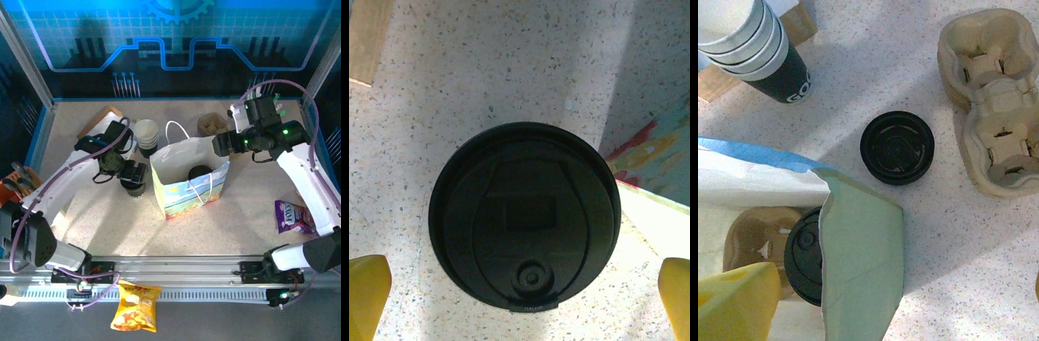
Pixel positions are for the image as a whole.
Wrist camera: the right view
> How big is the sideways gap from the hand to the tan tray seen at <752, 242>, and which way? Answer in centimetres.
left: 18.5
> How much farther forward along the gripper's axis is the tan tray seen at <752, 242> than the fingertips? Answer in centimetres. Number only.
19.5
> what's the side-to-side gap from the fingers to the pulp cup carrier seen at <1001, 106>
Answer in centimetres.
right: 10.2
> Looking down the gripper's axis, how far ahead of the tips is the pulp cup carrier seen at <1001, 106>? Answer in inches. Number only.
9.0
